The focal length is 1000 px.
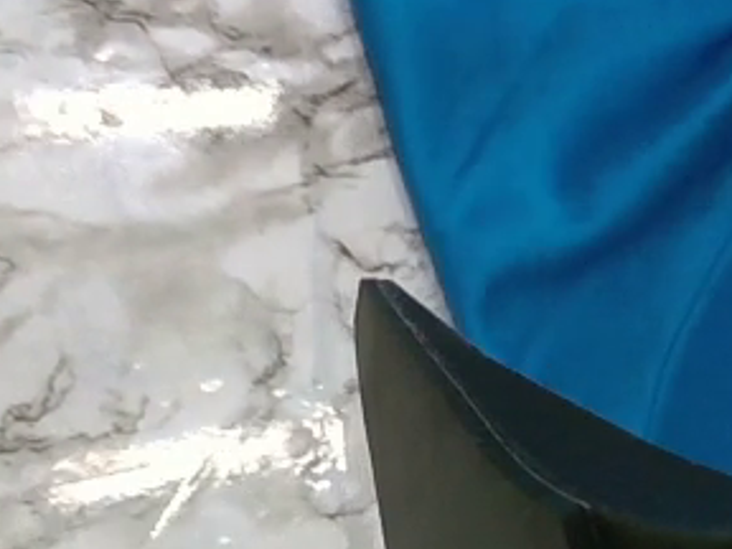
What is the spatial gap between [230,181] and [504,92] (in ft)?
0.397

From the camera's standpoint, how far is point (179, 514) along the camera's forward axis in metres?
0.341

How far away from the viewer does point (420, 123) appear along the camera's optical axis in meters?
0.377

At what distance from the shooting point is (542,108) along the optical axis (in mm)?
407

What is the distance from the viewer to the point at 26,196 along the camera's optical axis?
307 millimetres

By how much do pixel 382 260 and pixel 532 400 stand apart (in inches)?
10.88

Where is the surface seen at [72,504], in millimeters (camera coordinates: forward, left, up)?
(322, 96, -75)

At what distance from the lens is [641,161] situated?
43.3 centimetres

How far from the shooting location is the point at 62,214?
313 mm

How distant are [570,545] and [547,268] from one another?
0.350 m

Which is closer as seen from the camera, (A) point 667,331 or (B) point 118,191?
(B) point 118,191

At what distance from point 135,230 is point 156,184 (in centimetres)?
1.7

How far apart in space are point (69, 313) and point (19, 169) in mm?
50

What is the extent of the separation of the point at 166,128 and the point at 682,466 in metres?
0.268

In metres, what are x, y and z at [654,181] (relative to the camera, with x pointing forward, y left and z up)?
(0.437, -0.119, 0.040)

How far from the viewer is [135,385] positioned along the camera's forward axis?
1.084 feet

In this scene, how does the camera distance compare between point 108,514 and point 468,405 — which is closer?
point 468,405

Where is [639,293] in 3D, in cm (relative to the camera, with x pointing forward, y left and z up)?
(44.2, -11.2, -0.7)

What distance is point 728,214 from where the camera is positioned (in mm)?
462

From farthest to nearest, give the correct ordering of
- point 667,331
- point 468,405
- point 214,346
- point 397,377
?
point 667,331, point 214,346, point 397,377, point 468,405

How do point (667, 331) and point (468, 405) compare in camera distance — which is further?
point (667, 331)

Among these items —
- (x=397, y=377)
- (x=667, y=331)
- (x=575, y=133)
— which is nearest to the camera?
(x=397, y=377)

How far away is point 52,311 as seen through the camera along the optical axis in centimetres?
31.4
